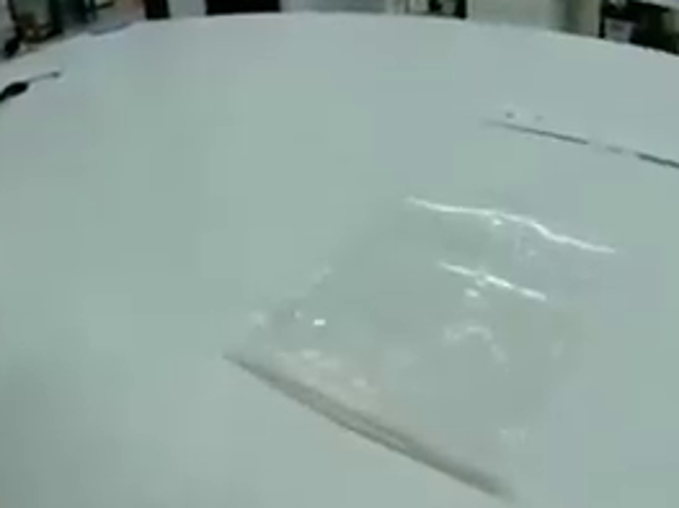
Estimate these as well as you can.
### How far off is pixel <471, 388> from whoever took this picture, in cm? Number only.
26.9

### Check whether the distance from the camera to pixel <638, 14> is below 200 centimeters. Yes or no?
No

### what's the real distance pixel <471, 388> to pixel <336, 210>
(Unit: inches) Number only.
8.1

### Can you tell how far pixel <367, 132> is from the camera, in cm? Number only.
57.1

